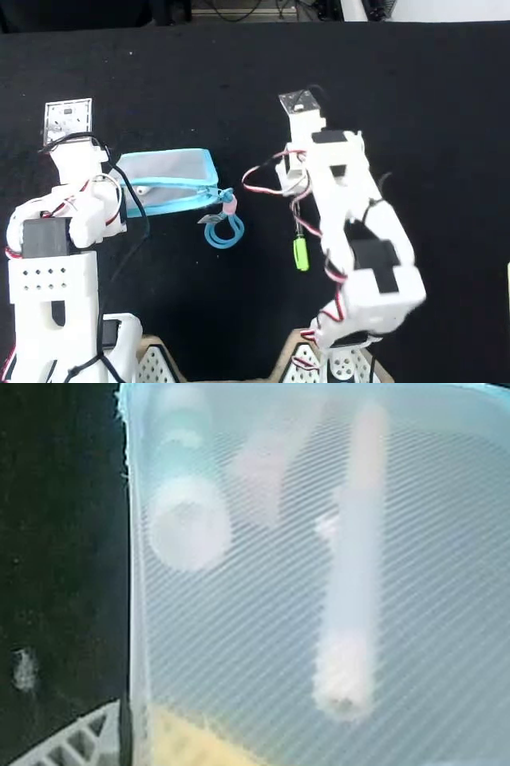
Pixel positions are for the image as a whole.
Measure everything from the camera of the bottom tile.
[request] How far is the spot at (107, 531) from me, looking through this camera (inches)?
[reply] Approx. 9.7 inches
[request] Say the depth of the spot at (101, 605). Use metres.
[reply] Approx. 0.244 metres
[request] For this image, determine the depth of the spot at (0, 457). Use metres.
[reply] Approx. 0.249 metres
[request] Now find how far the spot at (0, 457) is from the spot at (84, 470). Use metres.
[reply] Approx. 0.027 metres
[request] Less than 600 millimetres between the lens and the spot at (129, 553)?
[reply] Yep
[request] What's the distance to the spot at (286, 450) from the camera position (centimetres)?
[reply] Approx. 24.3 centimetres
